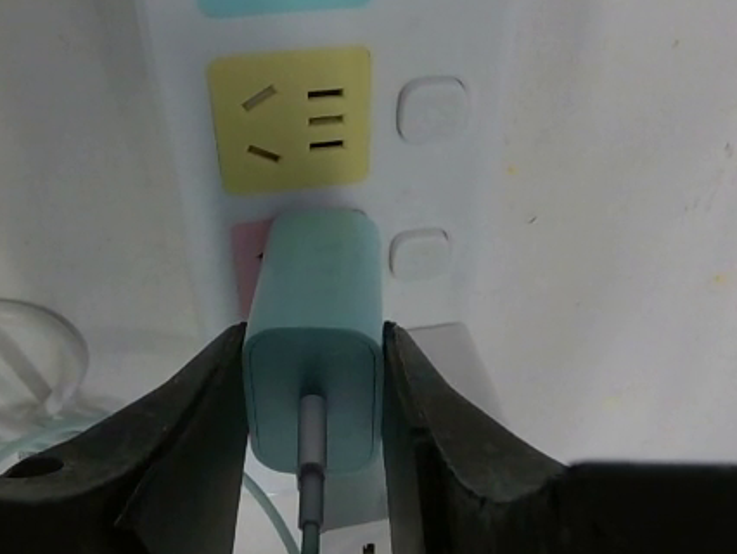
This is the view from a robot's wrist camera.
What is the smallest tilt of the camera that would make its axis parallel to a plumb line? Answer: 43°.
